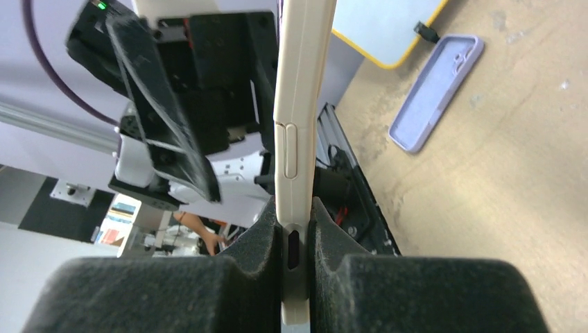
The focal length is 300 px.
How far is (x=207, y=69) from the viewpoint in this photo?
0.20 m

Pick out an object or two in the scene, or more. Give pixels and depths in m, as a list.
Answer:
- case (436, 91): 0.380 m

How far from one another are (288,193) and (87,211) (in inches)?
48.68

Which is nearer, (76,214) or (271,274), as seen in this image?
(271,274)

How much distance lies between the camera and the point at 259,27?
0.679 ft

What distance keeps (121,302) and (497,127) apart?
1.109 feet

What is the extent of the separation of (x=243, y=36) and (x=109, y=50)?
124 millimetres

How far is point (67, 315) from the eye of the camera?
0.03 m

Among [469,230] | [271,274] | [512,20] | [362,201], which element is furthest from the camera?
[362,201]

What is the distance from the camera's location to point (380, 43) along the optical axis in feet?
1.46

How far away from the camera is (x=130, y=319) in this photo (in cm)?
3.1

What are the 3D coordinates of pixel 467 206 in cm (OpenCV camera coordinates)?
(16.5, 3.4, 29.5)

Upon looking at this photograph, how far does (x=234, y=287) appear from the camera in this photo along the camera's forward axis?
44 mm

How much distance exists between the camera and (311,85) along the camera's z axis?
8.6 cm

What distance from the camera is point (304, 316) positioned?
110mm

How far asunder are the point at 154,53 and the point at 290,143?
138 millimetres

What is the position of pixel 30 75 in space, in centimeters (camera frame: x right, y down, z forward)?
(-56.4, -20.0, 62.2)

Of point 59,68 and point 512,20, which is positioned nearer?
point 512,20
